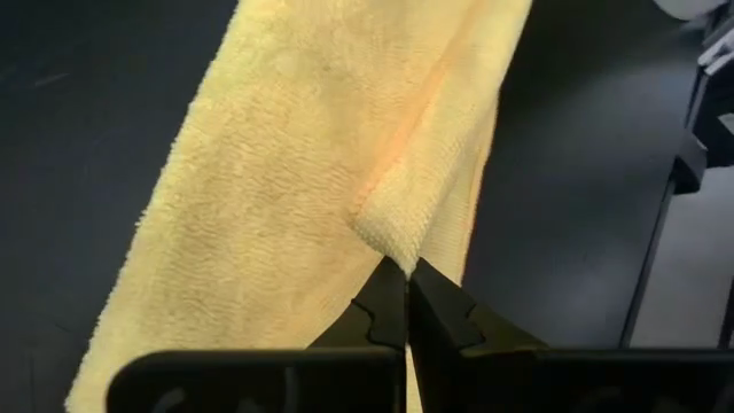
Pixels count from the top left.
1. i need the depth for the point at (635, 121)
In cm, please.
Relative to the camera, the point at (635, 121) sits at a depth of 25.1 cm.
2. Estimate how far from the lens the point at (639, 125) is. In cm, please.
In this image, the depth of the point at (639, 125) is roughly 25.2 cm.
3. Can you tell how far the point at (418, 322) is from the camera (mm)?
Relative to the camera, the point at (418, 322) sits at a depth of 84 mm.
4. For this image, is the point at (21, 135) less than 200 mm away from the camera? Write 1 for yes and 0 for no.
1
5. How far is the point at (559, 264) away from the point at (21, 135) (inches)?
The actual distance between the point at (559, 264) and the point at (21, 135) is close to 9.8 in.
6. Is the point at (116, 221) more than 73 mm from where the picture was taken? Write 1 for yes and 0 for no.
1
